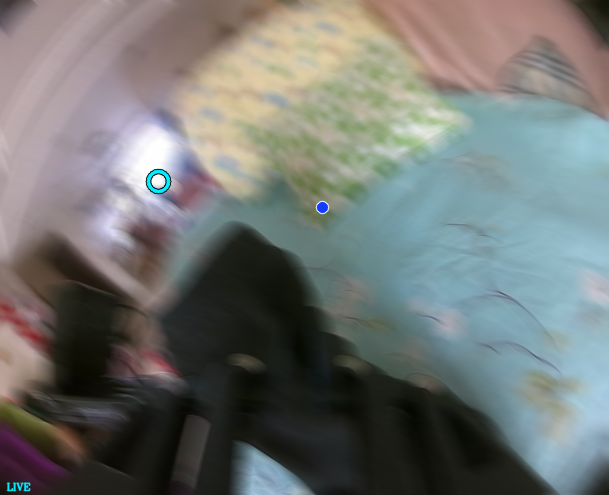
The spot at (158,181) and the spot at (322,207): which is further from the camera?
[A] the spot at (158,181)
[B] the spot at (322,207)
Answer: [A]
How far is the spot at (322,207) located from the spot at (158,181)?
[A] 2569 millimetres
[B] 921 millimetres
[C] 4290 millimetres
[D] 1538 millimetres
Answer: [C]
